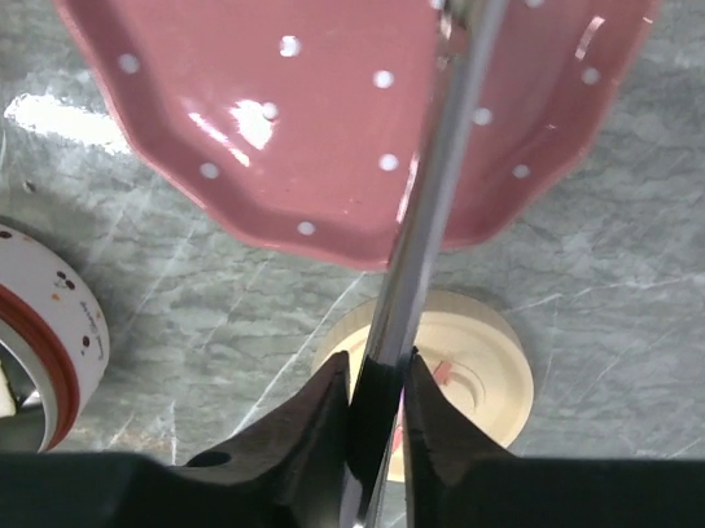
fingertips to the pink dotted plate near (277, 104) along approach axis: 4.0 inches
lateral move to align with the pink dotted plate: Left 1.6 inches
